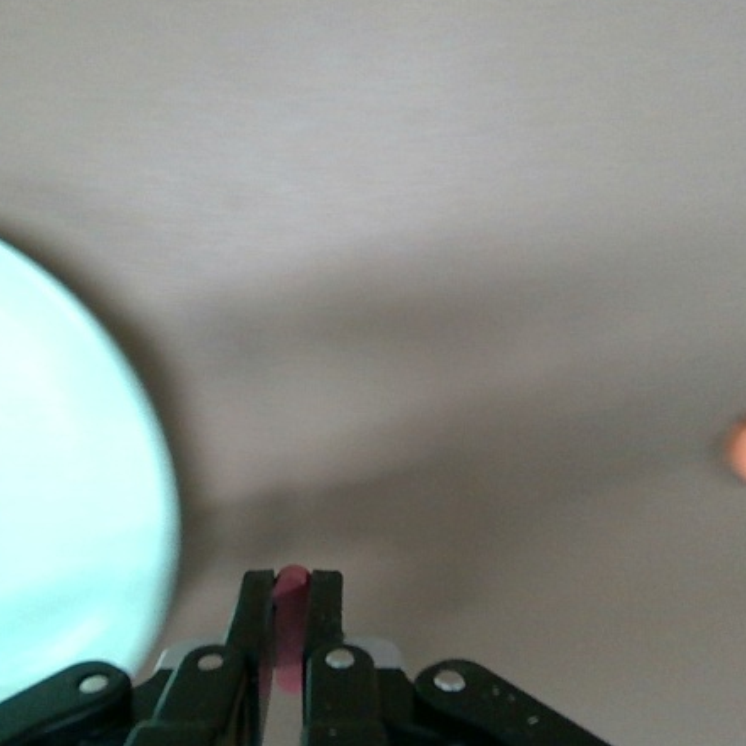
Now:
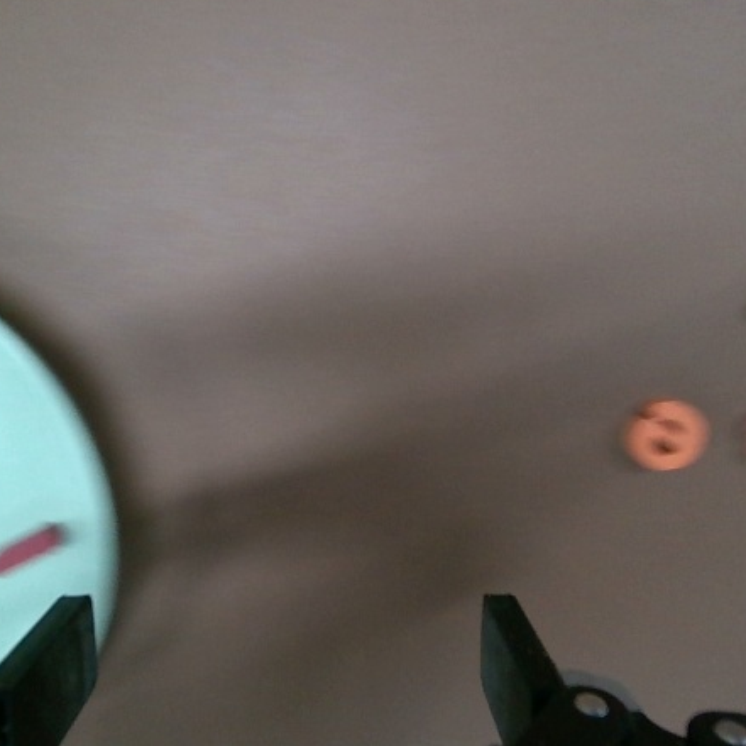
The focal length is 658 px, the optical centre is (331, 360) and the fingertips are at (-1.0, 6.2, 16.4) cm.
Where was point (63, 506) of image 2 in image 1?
[126, 494]
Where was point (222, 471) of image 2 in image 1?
[290, 463]
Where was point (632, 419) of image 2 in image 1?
[740, 427]
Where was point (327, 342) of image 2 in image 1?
[405, 330]
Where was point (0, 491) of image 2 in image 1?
[64, 474]
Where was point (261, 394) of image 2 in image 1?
[333, 383]
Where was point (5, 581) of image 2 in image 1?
[67, 568]
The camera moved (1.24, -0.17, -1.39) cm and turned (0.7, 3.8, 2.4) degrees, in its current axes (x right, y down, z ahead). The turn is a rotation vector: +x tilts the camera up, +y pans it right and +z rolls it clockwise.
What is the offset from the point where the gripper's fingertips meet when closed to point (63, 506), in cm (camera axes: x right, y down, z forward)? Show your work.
Same point in image 1: (126, 494)
Lens distortion: small
With the camera's turn undone = (126, 494) rotated by (-0.7, -3.8, -2.4) degrees = (83, 515)
Disparity in x = 83 − 63 = 20 px
Pixels from centre = 83 − 331 = -248 px
Depth = (focal length × move right − pixels from centre × move ahead) ÷ disparity = (658 × 1.24 − (-248) × (-1.39)) ÷ 20 = (815.92 − 344.72) ÷ 20 = 471.2 ÷ 20 = 23.6 cm
Right of the camera = (x − centre x) × depth ÷ focal length = (63 − 331) × 23.6 ÷ 658 = -9.6 cm
Down from the camera = (y − centre y) × depth ÷ focal length = (506 − 360) × 23.6 ÷ 658 = 5.2 cm
From the fingertips = (right, down, depth) − fingertips = (-9.6, 5.2, 23.6) − (-1.0, 6.2, 16.4) = (-8.6, -1.0, 7.2) cm
Is that point where the fingertips would close? no
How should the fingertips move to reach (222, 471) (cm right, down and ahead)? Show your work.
Same point in image 1: (290, 463)
Lens distortion: small
With the camera's turn undone = (290, 463) rotated by (-0.7, -3.8, -2.4) degrees = (250, 474)
Disparity in x = 250 − 222 = 28 px
Pixels from centre = 250 − 331 = -81 px
Depth = (focal length × move right − pixels from centre × move ahead) ÷ disparity = (658 × 1.24 − (-81) × (-1.39)) ÷ 28 = (815.92 − 112.59) ÷ 28 = 703.33 ÷ 28 = 25.1 cm
Right of the camera = (x − centre x) × depth ÷ focal length = (222 − 331) × 25.1 ÷ 658 = -4.2 cm
Down from the camera = (y − centre y) × depth ÷ focal length = (471 − 360) × 25.1 ÷ 658 = 4.2 cm
From the fingertips = (right, down, depth) − fingertips = (-4.2, 4.2, 25.1) − (-1.0, 6.2, 16.4) = (-3.2, -2.0, 8.7) cm
Is that point where the fingertips would close? no
